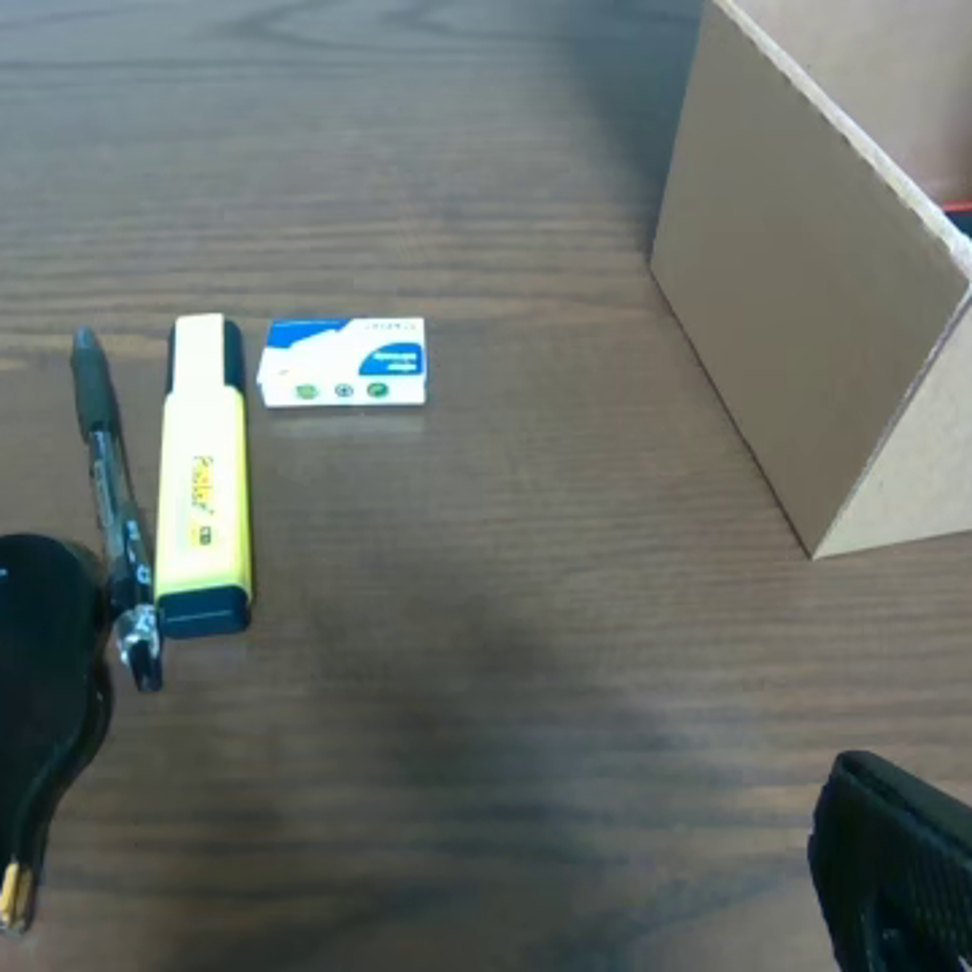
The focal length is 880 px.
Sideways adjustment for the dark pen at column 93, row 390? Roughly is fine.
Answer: left by 0.10 m
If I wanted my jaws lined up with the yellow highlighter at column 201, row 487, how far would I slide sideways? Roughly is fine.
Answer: left by 0.06 m
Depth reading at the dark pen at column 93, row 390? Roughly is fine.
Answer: 0.28 m
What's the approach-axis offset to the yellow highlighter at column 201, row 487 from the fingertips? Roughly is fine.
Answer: 0.15 m
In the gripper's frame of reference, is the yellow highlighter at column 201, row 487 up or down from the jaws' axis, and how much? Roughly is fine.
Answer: down by 0.04 m
